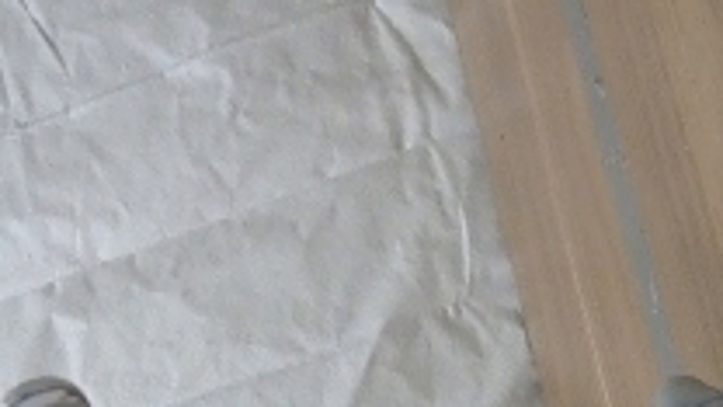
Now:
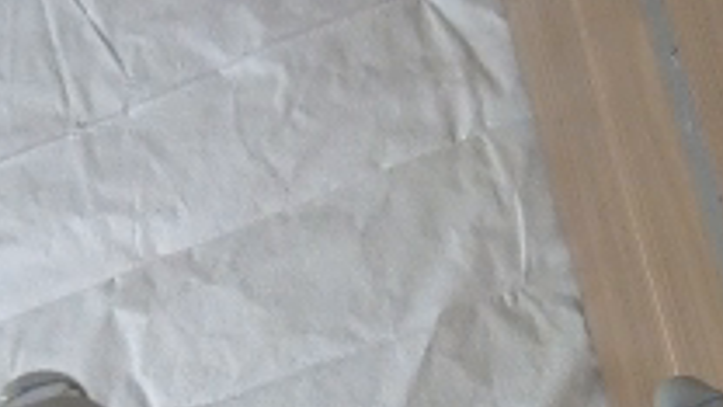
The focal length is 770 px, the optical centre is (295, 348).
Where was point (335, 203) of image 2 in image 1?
[279, 211]
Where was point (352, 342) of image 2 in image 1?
[295, 353]
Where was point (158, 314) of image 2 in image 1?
[98, 321]
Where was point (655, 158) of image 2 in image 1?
[584, 183]
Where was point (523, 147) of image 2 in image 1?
[468, 159]
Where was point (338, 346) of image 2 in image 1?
[281, 356]
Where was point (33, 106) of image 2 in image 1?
out of view
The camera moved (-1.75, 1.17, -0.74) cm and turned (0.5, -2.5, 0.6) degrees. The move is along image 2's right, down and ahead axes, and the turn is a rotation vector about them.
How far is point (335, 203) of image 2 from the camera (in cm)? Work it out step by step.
Same point in image 1: (279, 211)
Lens distortion: small, but non-square pixels can throw off triangulation
Depth ≈ 58.0 cm
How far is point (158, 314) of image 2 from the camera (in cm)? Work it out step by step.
Same point in image 1: (98, 321)
Lens distortion: small
With the camera's turn undone = (98, 321) rotated by (-0.5, 2.5, -0.6) degrees = (133, 330)
Disparity in x = 133 − 158 = -25 px
Pixels from centre = 133 − 295 = -162 px
Depth = (focal length × move right − pixels from centre × move ahead) ÷ disparity = (770 × (-1.75) − (-162) × (-0.74)) ÷ (-25) = (-1347.5 − 119.88) ÷ (-25) = -1467.38 ÷ (-25) = 58.7 cm
